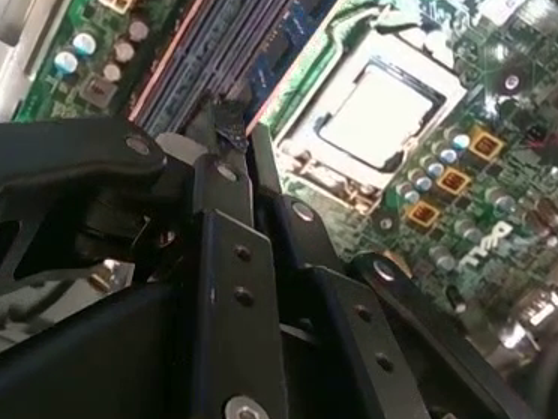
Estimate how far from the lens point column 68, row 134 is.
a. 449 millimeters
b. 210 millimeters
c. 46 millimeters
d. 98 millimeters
d
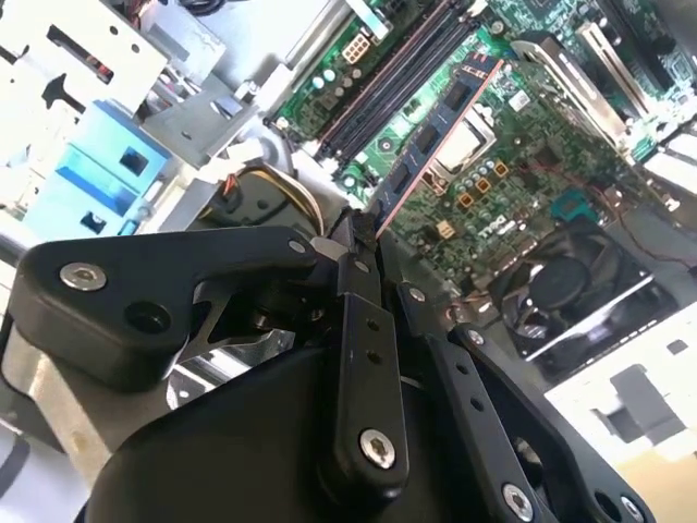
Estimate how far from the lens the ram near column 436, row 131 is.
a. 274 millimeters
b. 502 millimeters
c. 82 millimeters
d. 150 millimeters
d
